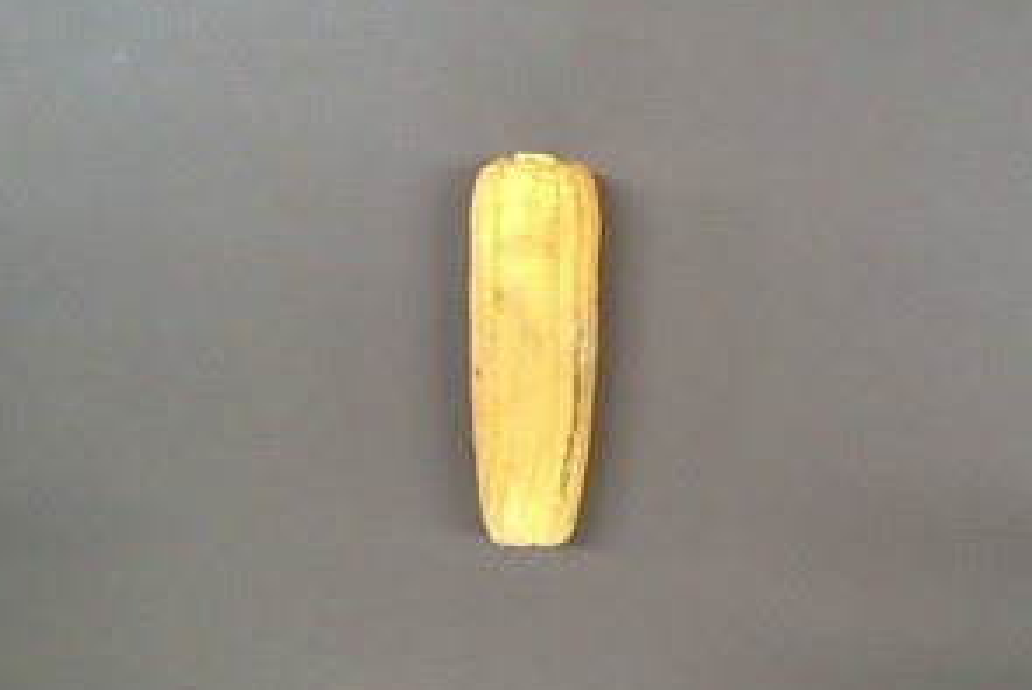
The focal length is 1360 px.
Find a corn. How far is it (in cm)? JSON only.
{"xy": [529, 204], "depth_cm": 50.9}
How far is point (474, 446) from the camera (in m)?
0.539
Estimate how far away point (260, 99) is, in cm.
54.9
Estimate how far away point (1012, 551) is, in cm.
57.6
